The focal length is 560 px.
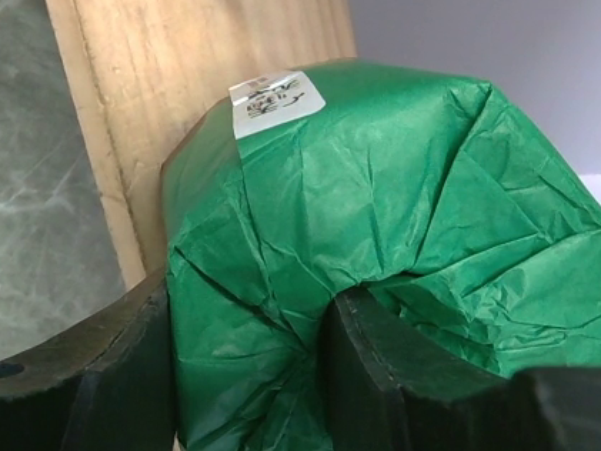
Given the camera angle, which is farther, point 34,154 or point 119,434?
point 34,154

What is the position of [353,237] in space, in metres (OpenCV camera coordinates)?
(0.011, 0.002, 0.115)

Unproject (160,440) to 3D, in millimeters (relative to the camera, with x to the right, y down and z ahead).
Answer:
(-27, 42, 109)

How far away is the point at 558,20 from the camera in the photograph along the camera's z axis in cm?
40.5

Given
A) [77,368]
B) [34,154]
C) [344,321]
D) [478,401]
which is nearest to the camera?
[478,401]

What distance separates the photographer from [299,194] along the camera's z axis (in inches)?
4.46

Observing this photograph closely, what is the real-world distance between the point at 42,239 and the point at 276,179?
338 millimetres

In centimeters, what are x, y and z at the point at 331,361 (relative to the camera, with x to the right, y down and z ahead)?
(0.6, 2.7, 11.5)

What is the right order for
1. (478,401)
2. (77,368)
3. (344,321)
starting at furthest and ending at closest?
(344,321) > (77,368) > (478,401)

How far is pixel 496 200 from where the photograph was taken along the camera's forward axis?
0.12 m

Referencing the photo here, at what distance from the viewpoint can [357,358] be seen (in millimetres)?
83

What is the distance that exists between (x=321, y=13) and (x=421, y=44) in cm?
16.1

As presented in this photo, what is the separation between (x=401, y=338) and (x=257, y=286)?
35 mm

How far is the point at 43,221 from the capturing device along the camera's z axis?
1.307 ft

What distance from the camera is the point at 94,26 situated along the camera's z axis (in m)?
0.19

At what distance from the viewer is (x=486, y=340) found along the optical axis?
0.12 m

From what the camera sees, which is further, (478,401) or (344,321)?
(344,321)

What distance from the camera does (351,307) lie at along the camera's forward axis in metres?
0.10

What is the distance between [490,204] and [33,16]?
0.39 m

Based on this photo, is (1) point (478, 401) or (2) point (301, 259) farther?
(2) point (301, 259)

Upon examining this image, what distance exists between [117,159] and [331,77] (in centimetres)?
9.4

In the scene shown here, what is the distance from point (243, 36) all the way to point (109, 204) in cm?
10.4

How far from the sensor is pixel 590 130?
48.4 centimetres
